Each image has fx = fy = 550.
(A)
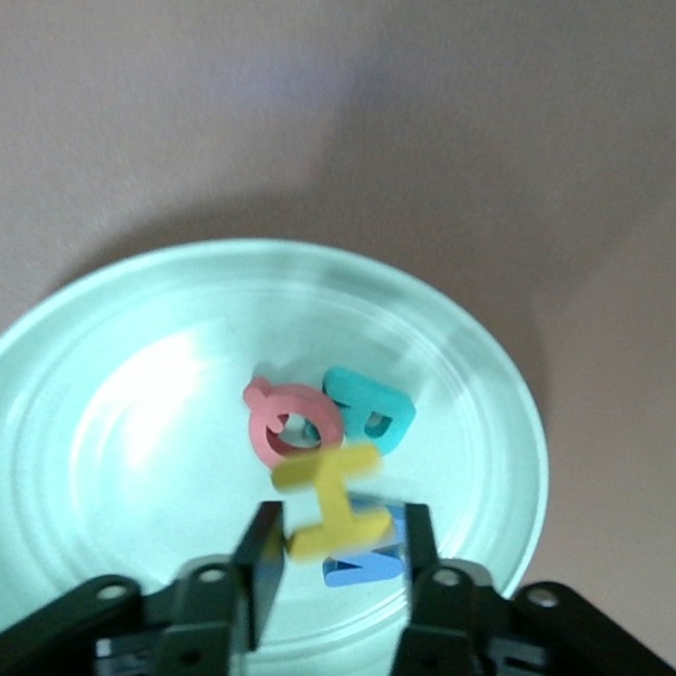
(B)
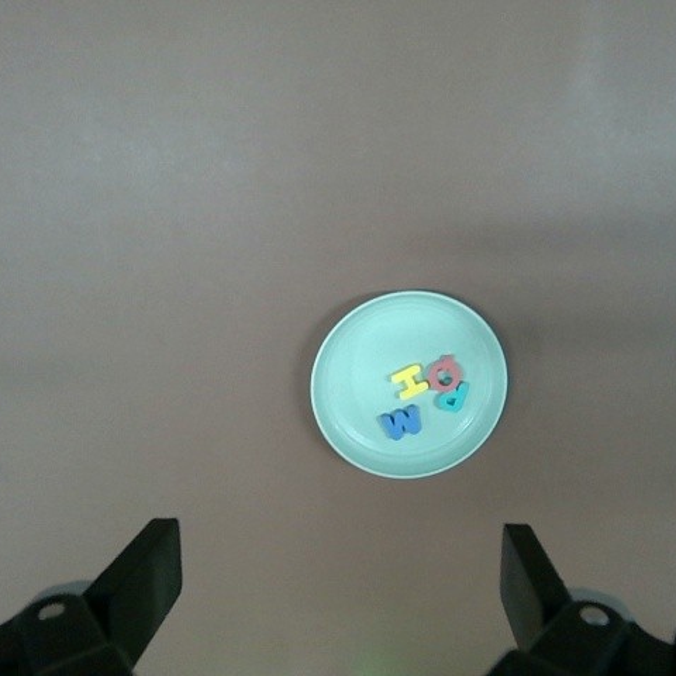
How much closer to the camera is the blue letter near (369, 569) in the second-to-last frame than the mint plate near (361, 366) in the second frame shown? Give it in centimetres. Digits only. 34.7
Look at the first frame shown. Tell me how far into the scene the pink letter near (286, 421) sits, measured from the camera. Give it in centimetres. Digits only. 18.3
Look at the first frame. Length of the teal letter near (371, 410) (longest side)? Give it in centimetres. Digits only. 3.3
